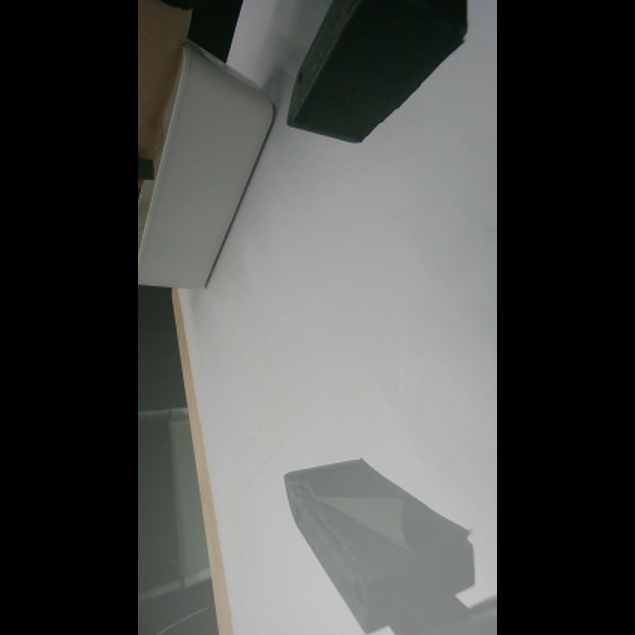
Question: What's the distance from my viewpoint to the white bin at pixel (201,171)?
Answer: 345 mm

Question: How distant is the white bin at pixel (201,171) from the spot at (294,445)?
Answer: 291 mm

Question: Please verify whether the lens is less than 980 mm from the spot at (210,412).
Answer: yes

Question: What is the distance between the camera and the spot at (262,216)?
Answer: 349 mm

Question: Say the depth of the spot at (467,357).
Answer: 153 mm

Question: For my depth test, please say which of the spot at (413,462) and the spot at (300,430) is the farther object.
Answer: the spot at (300,430)

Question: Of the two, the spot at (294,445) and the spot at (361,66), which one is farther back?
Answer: the spot at (294,445)

